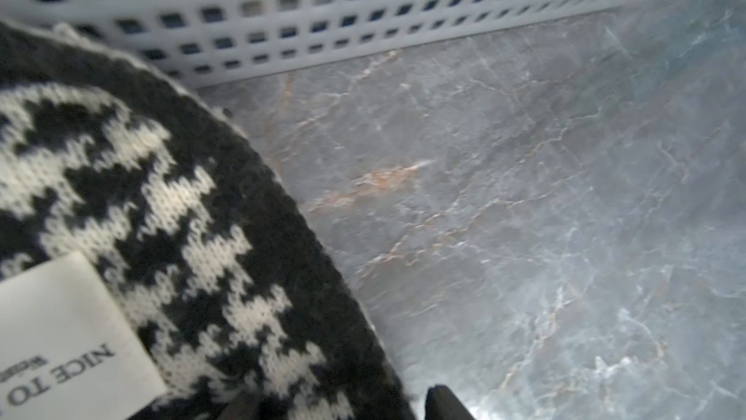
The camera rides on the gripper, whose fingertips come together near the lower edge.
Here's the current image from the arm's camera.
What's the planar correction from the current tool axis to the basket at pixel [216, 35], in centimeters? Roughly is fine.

left: 4 and up: 10

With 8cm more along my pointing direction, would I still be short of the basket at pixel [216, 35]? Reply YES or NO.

NO

